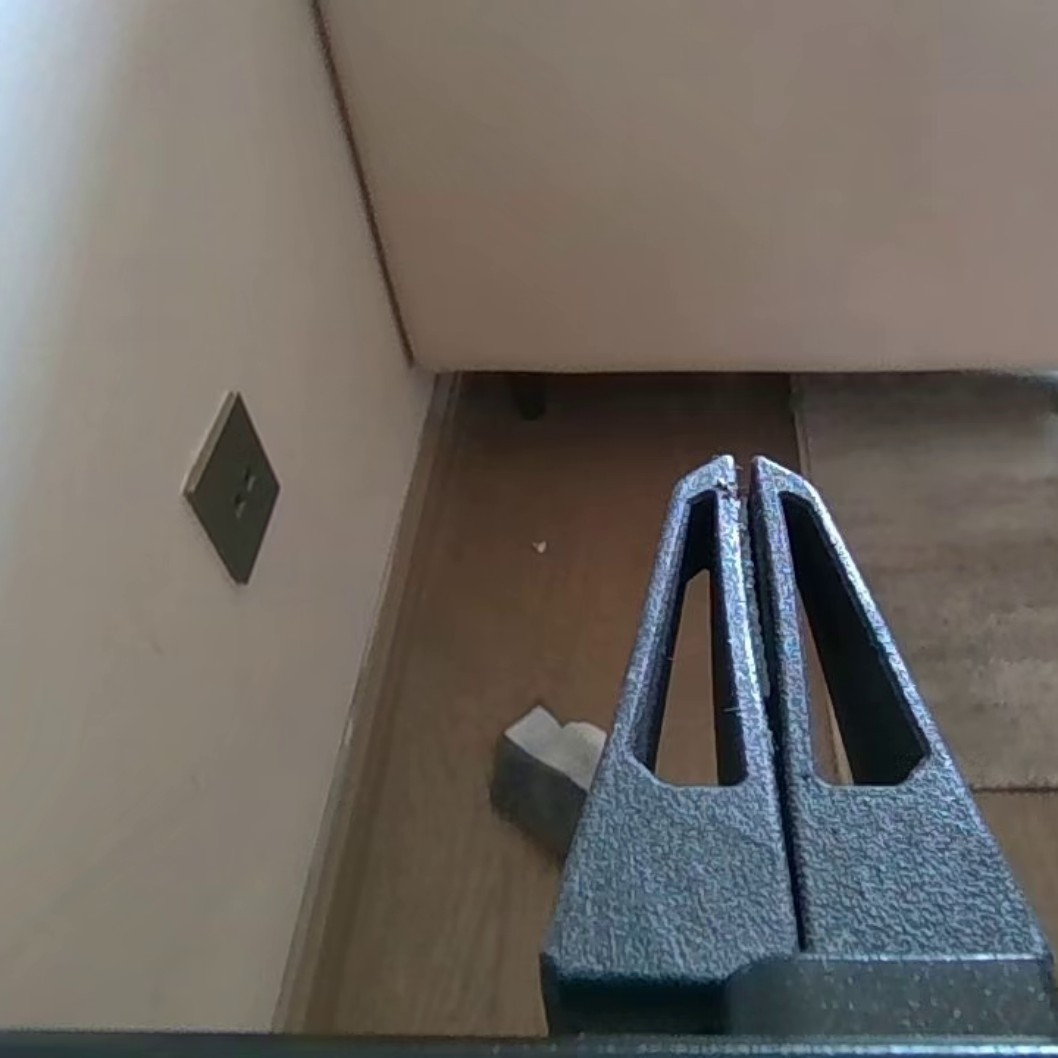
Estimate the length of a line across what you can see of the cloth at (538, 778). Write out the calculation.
Actual size: about 10.3 cm
Edges: (519, 831), (559, 721)
Apparent size = sqrt((559 - 519)^2 + (831 - 721)^2) = 117 px
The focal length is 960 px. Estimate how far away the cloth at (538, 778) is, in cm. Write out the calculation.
Depth = focal length * actual size / apparent size = 960 * 10.3 / 117 = 84.5 cm
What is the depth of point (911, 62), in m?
0.727
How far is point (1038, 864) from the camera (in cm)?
78.3
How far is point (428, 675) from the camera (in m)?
0.903
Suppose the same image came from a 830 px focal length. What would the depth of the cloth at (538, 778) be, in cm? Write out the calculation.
Depth = focal length * actual size / apparent size = 830 * 10.3 / 117 = 73.1 cm
